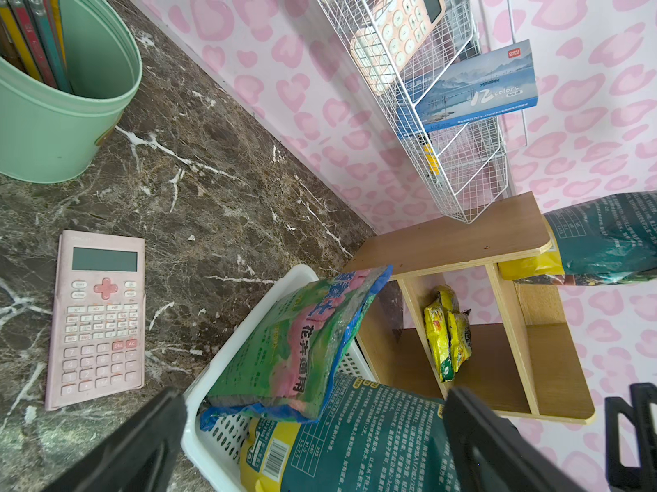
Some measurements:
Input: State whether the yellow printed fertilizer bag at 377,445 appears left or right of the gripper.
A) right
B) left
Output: A) right
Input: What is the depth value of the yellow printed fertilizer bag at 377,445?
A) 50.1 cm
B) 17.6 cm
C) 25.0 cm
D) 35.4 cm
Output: C) 25.0 cm
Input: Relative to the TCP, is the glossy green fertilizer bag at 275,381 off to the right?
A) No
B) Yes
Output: A) No
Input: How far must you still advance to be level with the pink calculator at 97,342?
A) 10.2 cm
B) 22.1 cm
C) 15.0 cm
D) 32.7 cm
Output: C) 15.0 cm
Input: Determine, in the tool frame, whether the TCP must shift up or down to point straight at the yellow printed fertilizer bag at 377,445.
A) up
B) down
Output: B) down
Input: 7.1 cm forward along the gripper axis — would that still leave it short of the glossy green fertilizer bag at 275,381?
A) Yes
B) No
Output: A) Yes
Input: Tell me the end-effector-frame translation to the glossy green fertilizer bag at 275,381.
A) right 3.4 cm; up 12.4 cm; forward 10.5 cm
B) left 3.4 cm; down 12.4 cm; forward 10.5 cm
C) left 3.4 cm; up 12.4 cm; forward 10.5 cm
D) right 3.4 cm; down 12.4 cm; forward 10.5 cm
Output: B) left 3.4 cm; down 12.4 cm; forward 10.5 cm
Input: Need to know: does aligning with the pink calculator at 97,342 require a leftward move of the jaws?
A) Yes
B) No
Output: A) Yes
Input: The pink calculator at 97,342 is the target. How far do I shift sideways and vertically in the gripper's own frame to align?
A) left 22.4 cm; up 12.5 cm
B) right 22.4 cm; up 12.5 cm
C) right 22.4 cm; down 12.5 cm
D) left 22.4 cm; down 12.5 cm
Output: D) left 22.4 cm; down 12.5 cm
